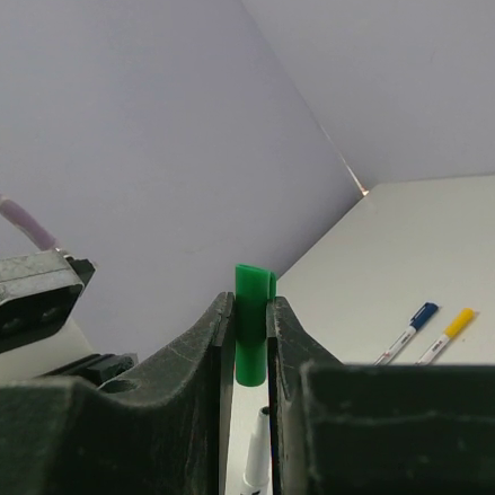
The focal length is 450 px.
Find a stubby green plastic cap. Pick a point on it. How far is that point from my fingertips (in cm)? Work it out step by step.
Where the fingertips would meet: pixel (262, 300), depth: about 14.9 cm
Stubby green plastic cap: pixel (254, 281), depth: about 14.3 cm
Forward = object depth - fingertip depth = 14.3 - 14.9 = -0.6 cm
Right of the fingertips: about -0.2 cm
Down from the fingertips: about -0.7 cm
Straight-line distance = sqrt(forward^2 + right^2 + down^2) = sqrt((-0.6)^2 + (-0.2)^2 + (-0.7)^2) = 0.9 cm
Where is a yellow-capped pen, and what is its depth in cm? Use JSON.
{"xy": [463, 318], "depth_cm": 48.7}
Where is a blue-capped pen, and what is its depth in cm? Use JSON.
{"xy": [429, 309], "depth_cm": 53.2}
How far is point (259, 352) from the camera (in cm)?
14.5
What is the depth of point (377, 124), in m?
0.82
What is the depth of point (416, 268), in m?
0.62
